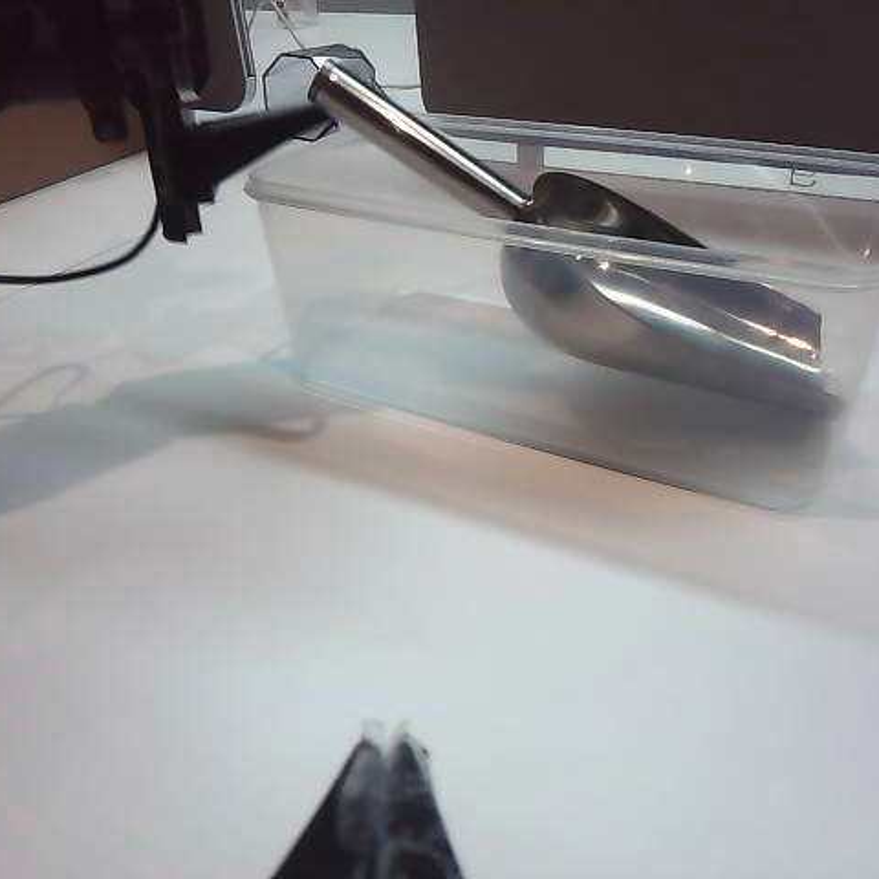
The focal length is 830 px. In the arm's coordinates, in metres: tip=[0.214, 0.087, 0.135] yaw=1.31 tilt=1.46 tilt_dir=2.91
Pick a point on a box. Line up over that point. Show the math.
Box: pixel (400, 315)
Going straight down, the gripper lands: below the image
Error right in the image ≈ -0.025 m
Error up in the image ≈ 0.289 m
Image right, in the arm's axes = (cos(yaw), sin(yaw)) = (cos(1.31), sin(1.31)) = (0.258, 0.966)
Image up, in the arm's axes = (-sin(yaw), cos(yaw)) = (-0.966, 0.258)
Move = error right × image right + error up × image up = -0.025 × (0.258, 0.966) + 0.289 × (-0.966, 0.258) = (-0.286, 0.050) m
Target = tip + move = (0.214, 0.087) + (-0.286, 0.050) = (-0.072, 0.137) m
Distance to move = √((-0.286)² + 0.050²) = 0.290 m
Lined up already (within 0.02 m)? 0.290 ≥ 0.02, so no
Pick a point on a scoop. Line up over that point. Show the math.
Scoop: pixel (733, 337)
Going straight down, the gripper lands: below the image
Error right in the image ≈ 0.109 m
Error up in the image ≈ 0.221 m
Image right, in the arm's axes = (cos(yaw), sin(yaw)) = (cos(1.31), sin(1.31)) = (0.258, 0.966)
Image up, in the arm's axes = (-sin(yaw), cos(yaw)) = (-0.966, 0.258)
Move = error right × image right + error up × image up = 0.109 × (0.258, 0.966) + 0.221 × (-0.966, 0.258) = (-0.185, 0.162) m
Target = tip + move = (0.214, 0.087) + (-0.185, 0.162) = (0.029, 0.249) m
Distance to move = √((-0.185)² + 0.162²) = 0.246 m
Lined up already (within 0.02 m)? 0.246 ≥ 0.02, so no
